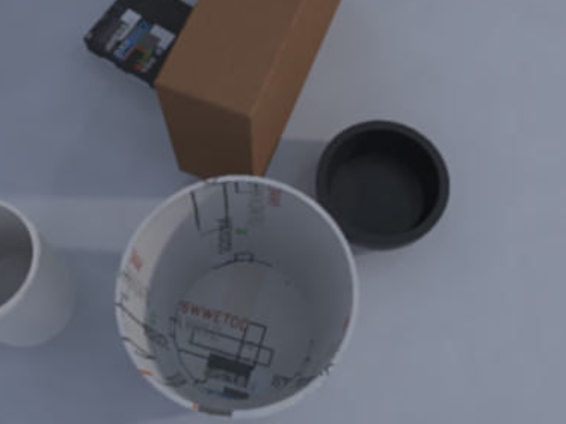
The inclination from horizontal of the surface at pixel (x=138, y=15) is 0 deg.
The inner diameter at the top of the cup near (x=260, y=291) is 2.8 in.
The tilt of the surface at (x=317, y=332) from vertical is 14 deg.
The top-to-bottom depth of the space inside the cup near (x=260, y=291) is 2.8 in.
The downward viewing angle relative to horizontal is 71 deg.
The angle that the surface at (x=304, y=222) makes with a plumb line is 3 deg.
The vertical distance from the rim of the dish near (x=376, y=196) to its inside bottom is 0.7 in.
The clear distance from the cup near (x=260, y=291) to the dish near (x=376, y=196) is 0.8 in.
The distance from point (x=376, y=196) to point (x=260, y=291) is 2.6 in.
